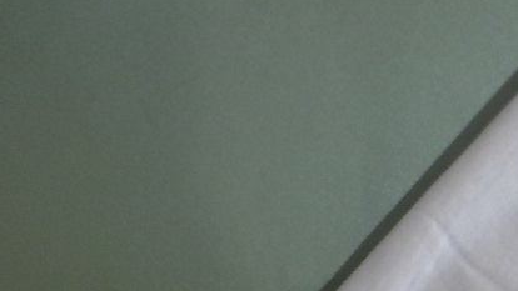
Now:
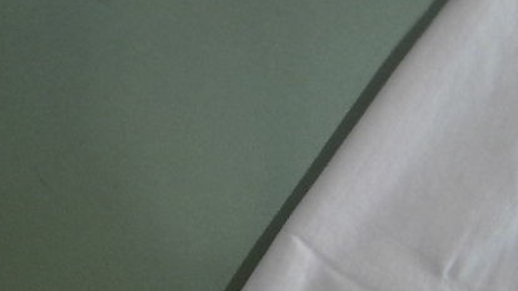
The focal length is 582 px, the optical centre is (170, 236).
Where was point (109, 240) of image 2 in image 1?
[213, 189]
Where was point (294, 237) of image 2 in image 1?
[427, 218]
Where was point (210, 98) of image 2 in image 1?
[348, 45]
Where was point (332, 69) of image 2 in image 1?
[491, 33]
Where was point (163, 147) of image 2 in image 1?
[287, 94]
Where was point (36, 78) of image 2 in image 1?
out of view
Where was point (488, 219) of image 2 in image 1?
out of view
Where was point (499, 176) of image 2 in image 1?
out of view
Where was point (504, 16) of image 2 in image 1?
out of view
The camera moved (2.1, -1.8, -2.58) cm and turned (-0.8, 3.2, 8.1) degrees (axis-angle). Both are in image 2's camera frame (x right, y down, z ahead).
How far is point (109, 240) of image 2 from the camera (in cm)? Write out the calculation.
Match in image 1: (213, 189)
Lens distortion: small
Corrected for the turn = (213, 189) rotated by (0.8, -3.2, -8.1) degrees = (173, 178)
Shift in x = 173 - 109 = 64 px
Pixels from centre = 173 - 170 = 3 px
Depth = (focal length * move right - pixels from centre * move ahead) / shift = (582 * 2.1 - 3 * (-2.58)) / 64 = (1222.2 - (-7.74)) / 64 = 1229.94 / 64 = 19.2 cm
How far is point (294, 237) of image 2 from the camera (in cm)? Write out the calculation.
Match in image 1: (427, 218)
Lens distortion: small
Corrected for the turn = (427, 218) rotated by (0.8, -3.2, -8.1) degrees = (384, 177)
Shift in x = 384 - 294 = 90 px
Pixels from centre = 384 - 170 = 214 px
Depth = (focal length * move right - pixels from centre * move ahead) / shift = (582 * 2.1 - 214 * (-2.58)) / 90 = (1222.2 - (-552.12)) / 90 = 1774.32 / 90 = 19.7 cm
